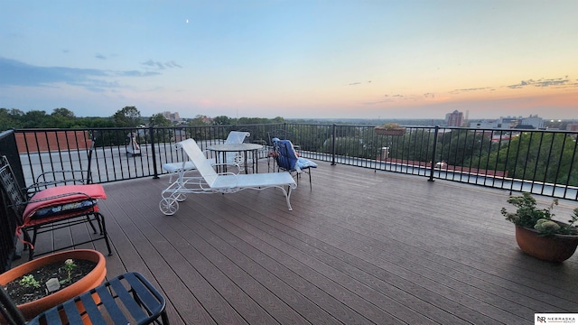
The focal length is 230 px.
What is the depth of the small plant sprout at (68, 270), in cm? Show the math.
Endpoints: (72, 259), (63, 281)
Actual span ~ 14.2 cm
Apparent span = sqrt((72 - 63)**2 + (281 - 259)**2) = 24 px
Distance = focal length * actual span / apparent span = 230 * 14.2 / 24 = 136.1 cm
